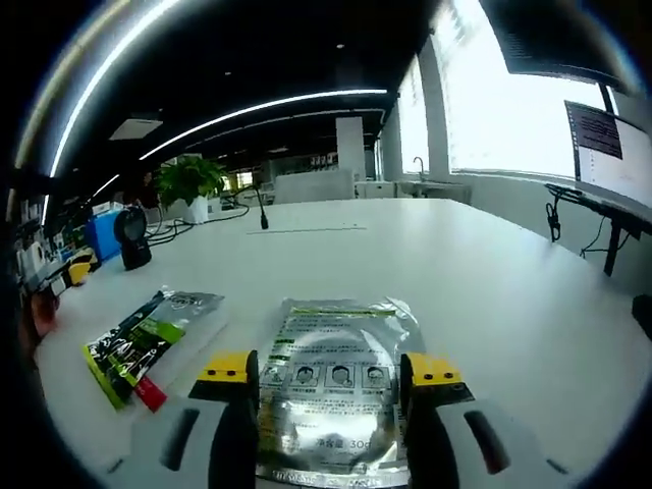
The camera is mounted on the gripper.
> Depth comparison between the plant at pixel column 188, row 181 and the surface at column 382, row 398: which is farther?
The plant at pixel column 188, row 181.
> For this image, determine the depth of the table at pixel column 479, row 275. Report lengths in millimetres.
About 231 millimeters.
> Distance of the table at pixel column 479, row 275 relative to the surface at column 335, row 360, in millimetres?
About 213 millimeters.
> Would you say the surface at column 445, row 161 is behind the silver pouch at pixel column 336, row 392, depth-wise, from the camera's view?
Yes.
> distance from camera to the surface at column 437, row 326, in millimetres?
About 161 millimeters.
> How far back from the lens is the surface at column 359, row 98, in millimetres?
About 3654 millimeters.
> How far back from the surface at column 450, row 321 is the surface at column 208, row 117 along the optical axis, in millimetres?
About 3024 millimeters.
